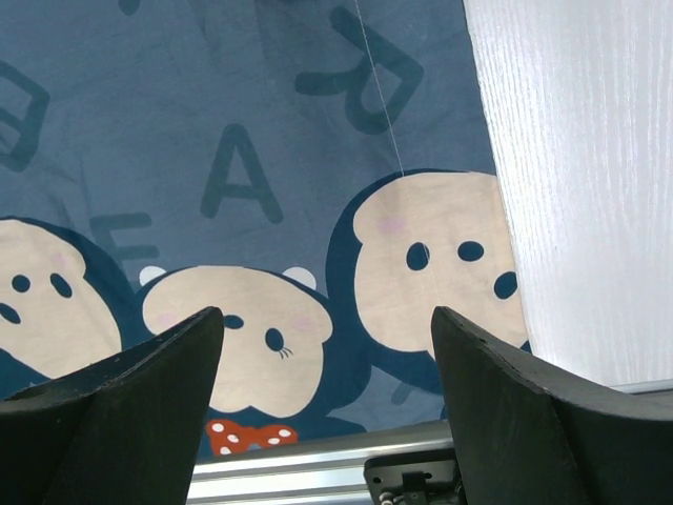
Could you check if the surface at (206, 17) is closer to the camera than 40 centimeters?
Yes
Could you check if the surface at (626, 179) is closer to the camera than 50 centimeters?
Yes
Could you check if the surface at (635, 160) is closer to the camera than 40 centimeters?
Yes
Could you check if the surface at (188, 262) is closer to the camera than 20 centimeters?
No
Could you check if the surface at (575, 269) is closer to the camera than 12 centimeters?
No
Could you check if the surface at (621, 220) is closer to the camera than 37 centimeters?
Yes
